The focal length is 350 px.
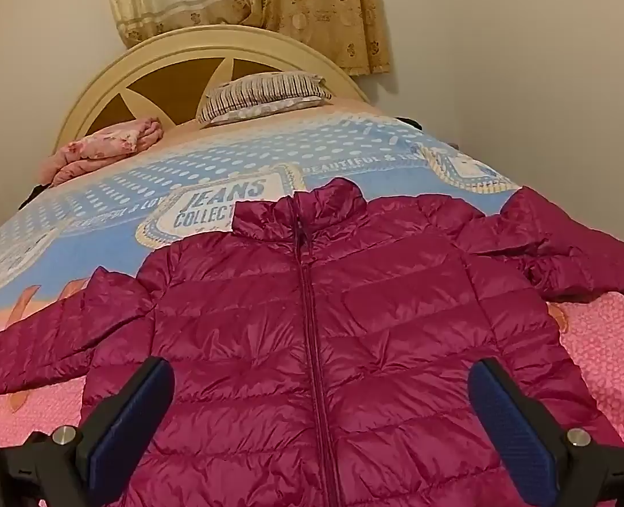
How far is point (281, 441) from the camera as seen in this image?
21.8 cm

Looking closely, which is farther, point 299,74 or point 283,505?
point 299,74

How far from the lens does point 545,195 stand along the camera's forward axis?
1350 millimetres

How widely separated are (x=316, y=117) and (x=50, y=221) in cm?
96.8

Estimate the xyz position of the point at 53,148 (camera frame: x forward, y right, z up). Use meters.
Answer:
(1.621, -1.543, 0.625)

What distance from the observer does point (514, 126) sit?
142.6 cm

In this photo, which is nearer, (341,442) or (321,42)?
(341,442)

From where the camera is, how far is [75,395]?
0.282 m

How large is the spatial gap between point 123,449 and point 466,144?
2197 mm

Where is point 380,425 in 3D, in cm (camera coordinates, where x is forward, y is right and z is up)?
(21.4, 4.6, -11.6)

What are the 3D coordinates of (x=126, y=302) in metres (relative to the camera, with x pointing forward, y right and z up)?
(0.358, -0.210, -0.055)

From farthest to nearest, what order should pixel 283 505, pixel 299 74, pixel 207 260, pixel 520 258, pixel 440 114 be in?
pixel 440 114 → pixel 299 74 → pixel 207 260 → pixel 520 258 → pixel 283 505

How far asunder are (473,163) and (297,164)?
381 millimetres

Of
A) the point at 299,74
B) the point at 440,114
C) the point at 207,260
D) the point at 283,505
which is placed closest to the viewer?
the point at 283,505

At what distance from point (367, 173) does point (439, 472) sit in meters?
0.569

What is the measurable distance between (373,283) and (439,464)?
195 mm

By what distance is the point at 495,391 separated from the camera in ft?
0.277

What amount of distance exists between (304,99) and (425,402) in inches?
57.55

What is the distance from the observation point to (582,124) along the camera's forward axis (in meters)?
0.994

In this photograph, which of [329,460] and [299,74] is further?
[299,74]

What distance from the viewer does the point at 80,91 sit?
5.063 ft

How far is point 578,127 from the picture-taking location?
1.020 metres

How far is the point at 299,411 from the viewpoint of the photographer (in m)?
0.236
